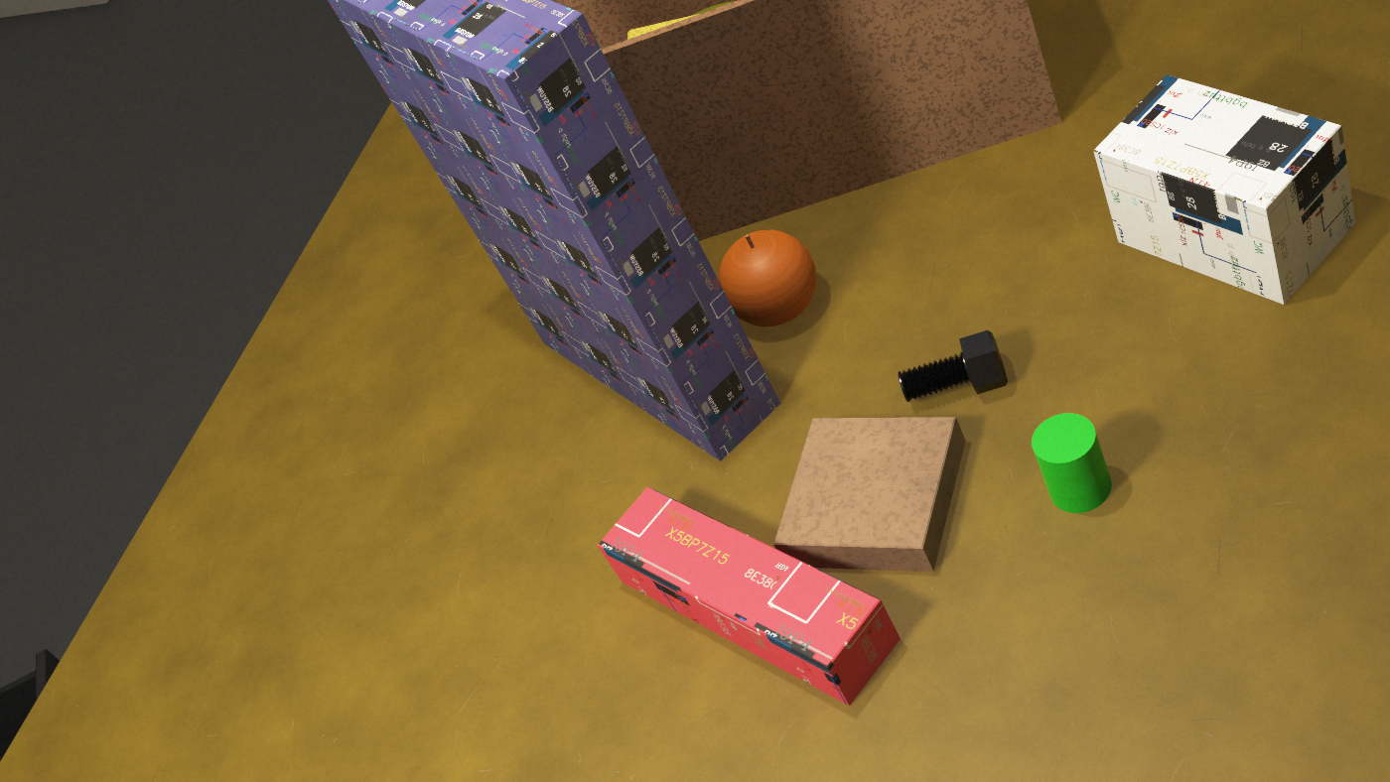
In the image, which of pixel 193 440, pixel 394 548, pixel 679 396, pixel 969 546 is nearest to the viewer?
pixel 969 546

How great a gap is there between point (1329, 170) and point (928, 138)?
0.925 ft

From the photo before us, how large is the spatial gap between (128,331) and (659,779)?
77.52 inches

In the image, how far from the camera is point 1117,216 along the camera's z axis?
1053mm

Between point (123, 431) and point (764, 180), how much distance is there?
5.279ft

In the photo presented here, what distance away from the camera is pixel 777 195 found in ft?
3.922

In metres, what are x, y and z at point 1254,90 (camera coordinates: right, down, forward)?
(0.359, -0.192, 1.117)

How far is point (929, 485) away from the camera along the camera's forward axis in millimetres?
971

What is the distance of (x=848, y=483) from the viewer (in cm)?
99.4

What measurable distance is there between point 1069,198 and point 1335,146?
189mm

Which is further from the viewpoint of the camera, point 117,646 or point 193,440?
point 193,440

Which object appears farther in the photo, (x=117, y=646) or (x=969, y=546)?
(x=117, y=646)

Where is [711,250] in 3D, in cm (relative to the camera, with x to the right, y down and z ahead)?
(1.1, -9.7, 121.0)

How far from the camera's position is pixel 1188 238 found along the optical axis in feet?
3.328

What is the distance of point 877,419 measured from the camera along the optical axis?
3.340ft

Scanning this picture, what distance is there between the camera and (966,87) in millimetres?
1139

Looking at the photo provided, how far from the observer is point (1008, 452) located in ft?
3.272
